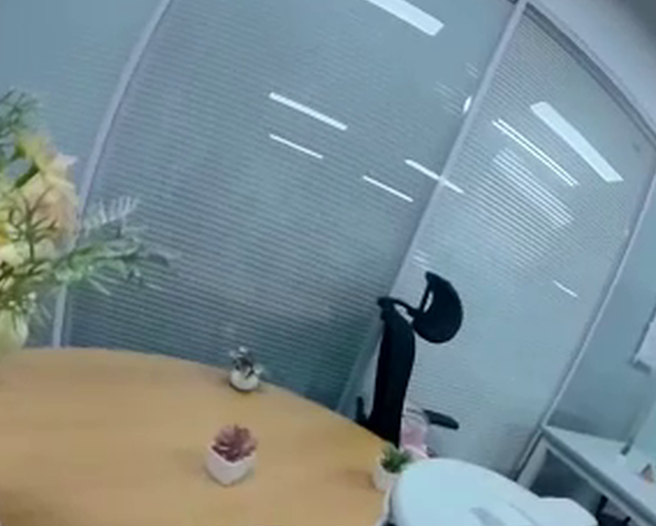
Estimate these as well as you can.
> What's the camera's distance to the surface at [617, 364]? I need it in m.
1.471
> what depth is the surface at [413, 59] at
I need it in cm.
116.8
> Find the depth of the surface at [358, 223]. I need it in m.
1.200
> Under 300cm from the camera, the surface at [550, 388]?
Yes.
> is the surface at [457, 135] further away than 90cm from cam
Yes.
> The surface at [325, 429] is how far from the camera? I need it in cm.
67.6
